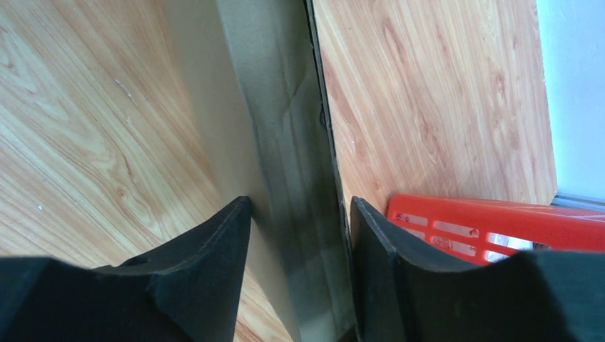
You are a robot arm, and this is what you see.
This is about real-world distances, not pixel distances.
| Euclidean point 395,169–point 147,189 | 25.9 centimeters |
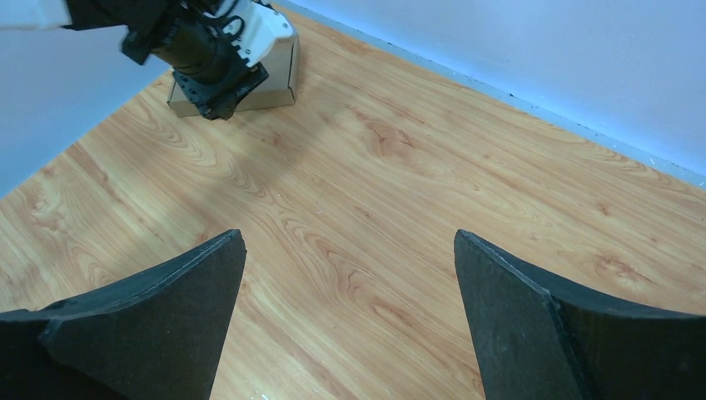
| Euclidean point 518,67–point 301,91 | 32.5 centimeters |
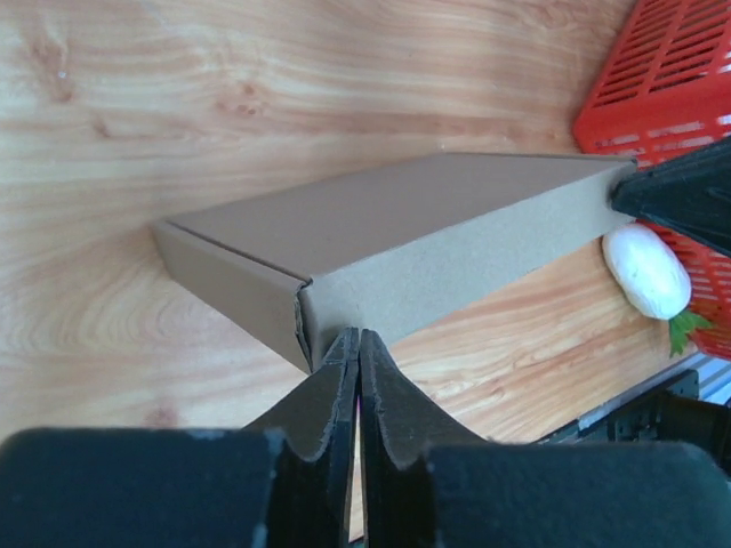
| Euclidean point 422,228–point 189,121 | 14.5 centimeters |
